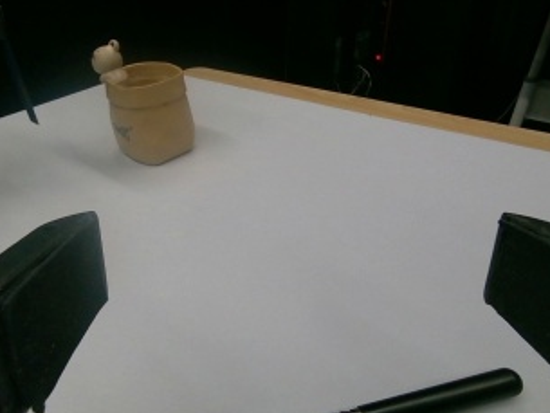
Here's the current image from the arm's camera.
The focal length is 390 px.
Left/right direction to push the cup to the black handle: right.
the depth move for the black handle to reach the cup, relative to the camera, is farther
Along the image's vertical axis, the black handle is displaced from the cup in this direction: down.
